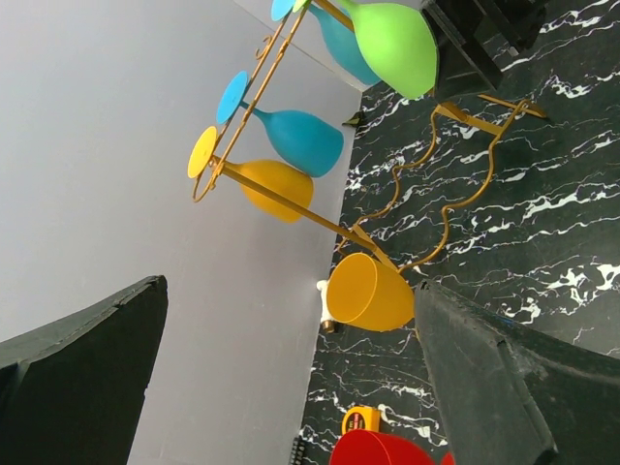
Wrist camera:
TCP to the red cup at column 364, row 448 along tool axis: 0.8 in
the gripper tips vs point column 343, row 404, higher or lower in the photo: higher
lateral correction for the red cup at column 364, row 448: right by 2.8 in
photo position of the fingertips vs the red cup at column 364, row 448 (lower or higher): higher
